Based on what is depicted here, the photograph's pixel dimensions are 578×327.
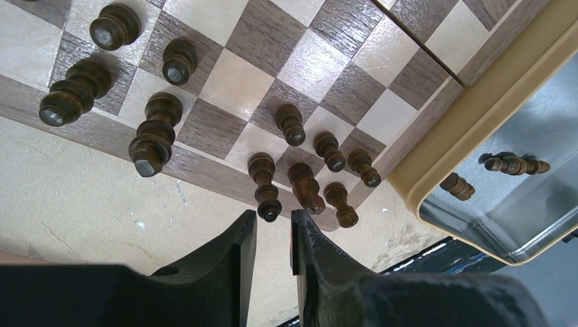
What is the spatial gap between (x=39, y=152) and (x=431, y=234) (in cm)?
34.9

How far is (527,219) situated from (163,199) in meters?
0.338

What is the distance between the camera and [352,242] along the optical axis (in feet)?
0.975

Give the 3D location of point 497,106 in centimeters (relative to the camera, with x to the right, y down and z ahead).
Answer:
(12.1, -3.5, 17.2)

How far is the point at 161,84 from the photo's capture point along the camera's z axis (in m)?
0.147

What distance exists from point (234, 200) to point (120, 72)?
0.123 m

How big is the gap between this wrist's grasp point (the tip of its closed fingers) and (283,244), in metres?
0.138

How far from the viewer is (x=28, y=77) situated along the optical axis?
133mm

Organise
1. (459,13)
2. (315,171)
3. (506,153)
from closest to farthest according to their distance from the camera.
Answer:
(459,13) < (315,171) < (506,153)

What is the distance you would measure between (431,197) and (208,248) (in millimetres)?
240

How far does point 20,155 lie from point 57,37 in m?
0.095

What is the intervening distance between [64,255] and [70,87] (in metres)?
0.175

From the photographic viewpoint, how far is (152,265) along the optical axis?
25.4cm

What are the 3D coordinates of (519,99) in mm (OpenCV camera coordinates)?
(128, -38, 164)

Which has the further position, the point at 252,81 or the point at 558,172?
the point at 558,172

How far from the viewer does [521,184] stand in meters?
0.292

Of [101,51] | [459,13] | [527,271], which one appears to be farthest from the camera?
[527,271]

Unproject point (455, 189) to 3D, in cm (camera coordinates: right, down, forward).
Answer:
(14.2, 2.0, 25.4)

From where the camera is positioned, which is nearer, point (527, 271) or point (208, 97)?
point (208, 97)

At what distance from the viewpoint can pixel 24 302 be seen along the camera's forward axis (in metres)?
0.031

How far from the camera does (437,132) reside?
0.652 feet

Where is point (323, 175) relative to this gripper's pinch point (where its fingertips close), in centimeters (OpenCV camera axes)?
(2.9, -1.9, 5.7)

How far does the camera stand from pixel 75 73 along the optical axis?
0.414 feet

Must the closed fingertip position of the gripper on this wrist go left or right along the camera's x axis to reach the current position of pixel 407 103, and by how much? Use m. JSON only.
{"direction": "right", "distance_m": 0.080}

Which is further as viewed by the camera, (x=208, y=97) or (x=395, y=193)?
(x=395, y=193)

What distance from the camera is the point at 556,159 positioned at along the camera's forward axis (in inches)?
11.07

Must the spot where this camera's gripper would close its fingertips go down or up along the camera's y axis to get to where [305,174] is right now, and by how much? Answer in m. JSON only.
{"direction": "up", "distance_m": 0.020}
